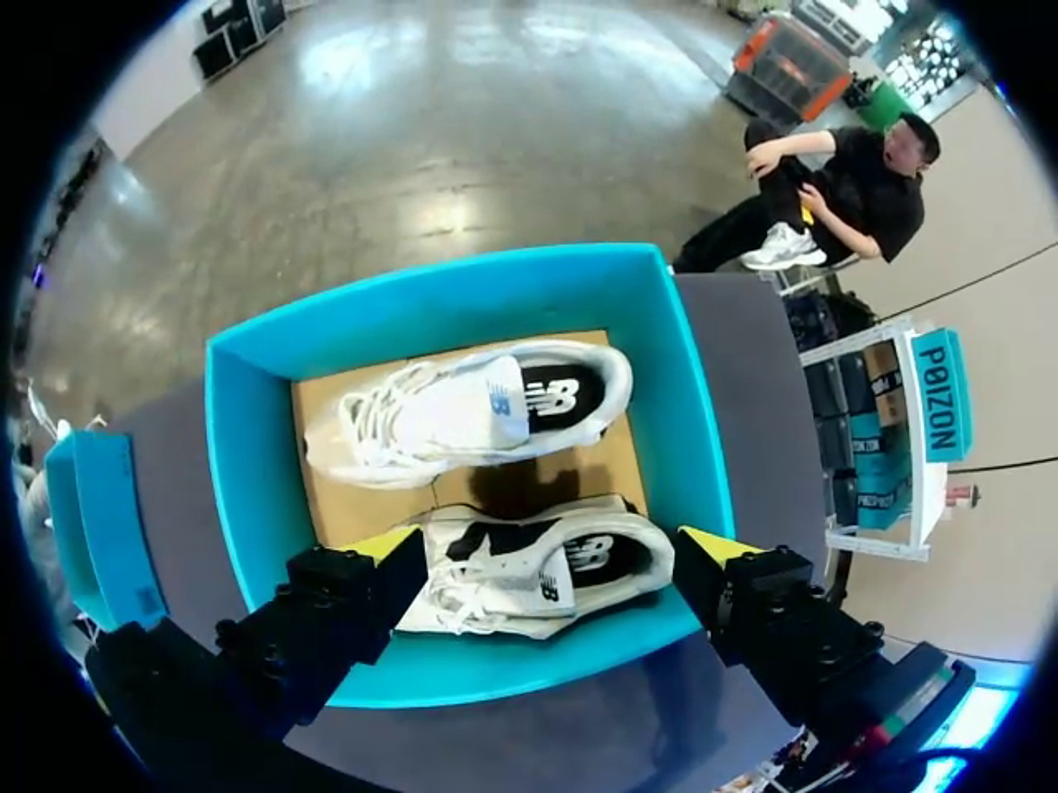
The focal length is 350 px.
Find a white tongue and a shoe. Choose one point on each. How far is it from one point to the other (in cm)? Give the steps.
White tongue: pixel (475, 408), depth ≈ 23.8 cm
Shoe: pixel (523, 400), depth ≈ 23.7 cm
Difference in the image plane ≈ 3.4 cm
Depth difference = 23.8 - 23.7 = 0.1 cm
Distance = √(difference in the image plane² + depth difference²) = √(3.4² + 0.1²) = 3.4 cm
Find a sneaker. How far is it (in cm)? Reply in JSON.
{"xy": [787, 248], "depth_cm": 77.3}
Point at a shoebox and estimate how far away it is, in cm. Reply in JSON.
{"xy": [490, 298], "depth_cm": 26.0}
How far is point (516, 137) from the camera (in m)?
1.314
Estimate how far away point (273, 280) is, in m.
1.021
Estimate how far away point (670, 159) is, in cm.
146.2
